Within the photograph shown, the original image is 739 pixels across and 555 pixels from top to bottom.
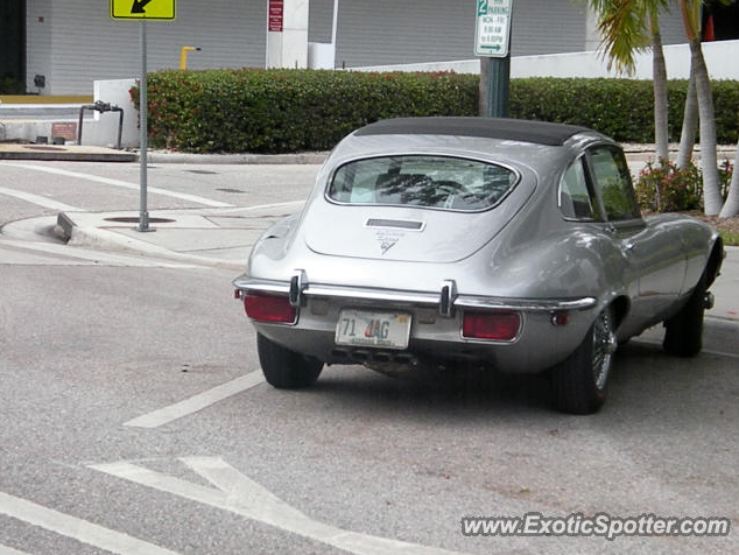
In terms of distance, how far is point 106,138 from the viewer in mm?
24051

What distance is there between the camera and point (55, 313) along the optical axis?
370 inches

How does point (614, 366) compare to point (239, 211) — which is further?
point (239, 211)

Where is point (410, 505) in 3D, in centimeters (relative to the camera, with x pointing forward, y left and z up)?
(531, -17, -93)

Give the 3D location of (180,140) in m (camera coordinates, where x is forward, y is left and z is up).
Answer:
(23.00, 3.36, 2.43)

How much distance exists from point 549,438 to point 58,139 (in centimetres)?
1841

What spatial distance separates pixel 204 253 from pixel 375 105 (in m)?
12.8

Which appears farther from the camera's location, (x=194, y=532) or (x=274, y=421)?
(x=274, y=421)

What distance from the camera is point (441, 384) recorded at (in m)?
7.61

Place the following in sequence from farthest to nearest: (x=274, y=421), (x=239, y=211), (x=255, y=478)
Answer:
(x=239, y=211), (x=274, y=421), (x=255, y=478)

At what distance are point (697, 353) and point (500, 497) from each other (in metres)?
3.87

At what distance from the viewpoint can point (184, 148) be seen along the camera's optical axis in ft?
75.8

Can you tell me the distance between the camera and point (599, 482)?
575 cm

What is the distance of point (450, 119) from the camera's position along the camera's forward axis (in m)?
7.78

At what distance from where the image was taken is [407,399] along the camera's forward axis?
7.22 meters

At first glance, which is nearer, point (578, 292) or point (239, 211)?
point (578, 292)

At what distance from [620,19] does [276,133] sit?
9.48m

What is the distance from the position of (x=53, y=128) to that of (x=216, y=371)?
17184 mm

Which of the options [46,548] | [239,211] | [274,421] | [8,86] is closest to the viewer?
[46,548]

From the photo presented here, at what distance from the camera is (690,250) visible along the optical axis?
8.41 metres

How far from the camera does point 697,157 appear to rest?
82.0ft

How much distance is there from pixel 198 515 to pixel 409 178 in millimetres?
2621

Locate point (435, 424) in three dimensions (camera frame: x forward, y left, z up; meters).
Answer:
(6.64, -0.34, -0.75)
